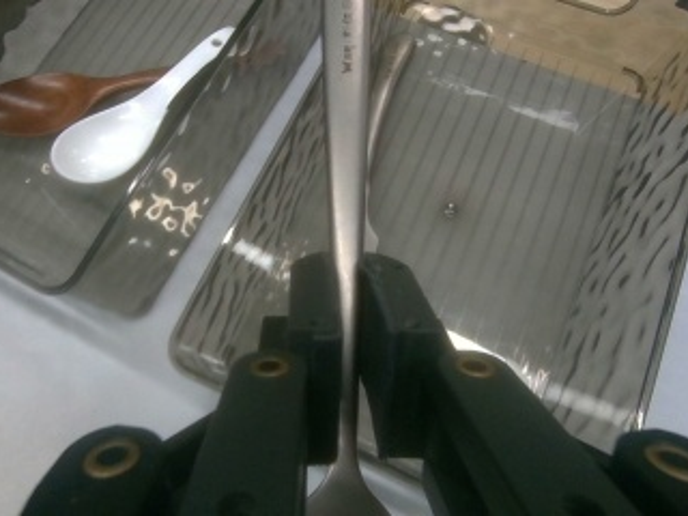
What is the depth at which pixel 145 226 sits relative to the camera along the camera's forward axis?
0.647 ft

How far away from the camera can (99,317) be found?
0.786 ft

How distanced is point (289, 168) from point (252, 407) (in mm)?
158

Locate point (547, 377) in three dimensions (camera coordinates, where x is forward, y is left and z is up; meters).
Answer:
(0.236, -0.099, -0.058)

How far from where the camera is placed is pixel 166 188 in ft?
0.656

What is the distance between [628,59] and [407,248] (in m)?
0.169

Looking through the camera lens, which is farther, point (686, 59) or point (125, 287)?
point (686, 59)

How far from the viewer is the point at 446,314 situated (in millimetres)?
244

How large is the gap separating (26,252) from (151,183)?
118mm

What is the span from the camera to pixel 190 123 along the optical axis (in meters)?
0.195

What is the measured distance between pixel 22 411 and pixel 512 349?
251mm

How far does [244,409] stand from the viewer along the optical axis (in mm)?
61

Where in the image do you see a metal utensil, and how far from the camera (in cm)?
(345, 130), 8.4 cm

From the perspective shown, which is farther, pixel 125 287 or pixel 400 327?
pixel 125 287

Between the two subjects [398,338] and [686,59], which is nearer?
[398,338]

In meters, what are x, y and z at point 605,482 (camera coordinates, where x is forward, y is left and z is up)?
(0.052, -0.027, -0.024)

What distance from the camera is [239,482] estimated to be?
4.9cm

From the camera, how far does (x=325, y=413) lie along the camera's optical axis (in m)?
0.077
